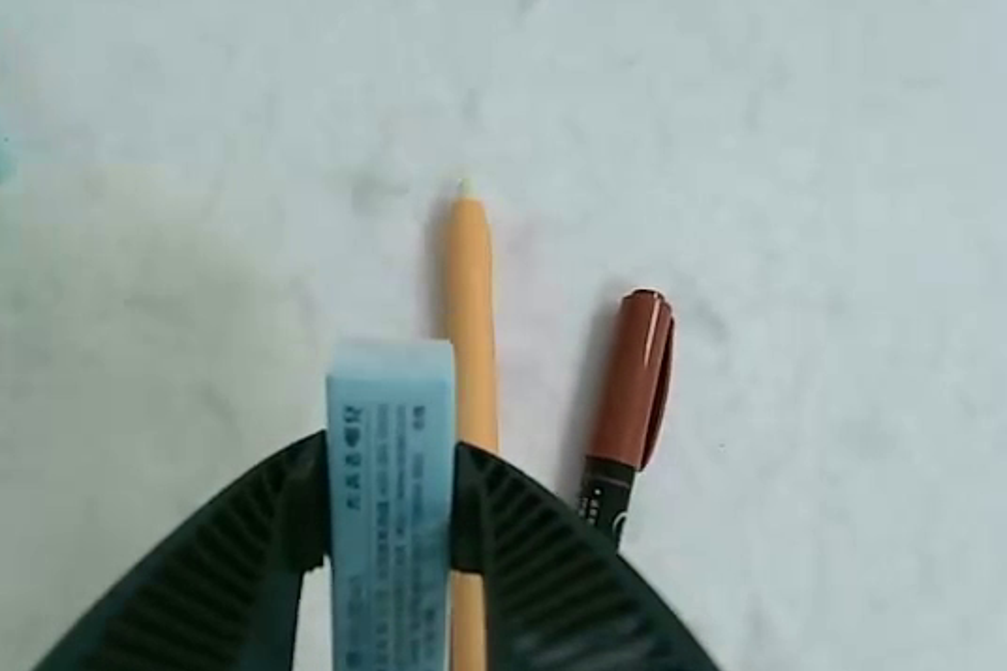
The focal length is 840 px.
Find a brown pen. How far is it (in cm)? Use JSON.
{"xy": [632, 401], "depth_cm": 20.7}
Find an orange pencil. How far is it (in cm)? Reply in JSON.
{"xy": [468, 307], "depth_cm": 20.6}
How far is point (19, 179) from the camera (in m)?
0.204
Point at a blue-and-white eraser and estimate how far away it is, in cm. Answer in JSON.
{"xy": [391, 549], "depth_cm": 12.3}
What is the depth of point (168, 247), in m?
0.205
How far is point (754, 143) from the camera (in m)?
0.244
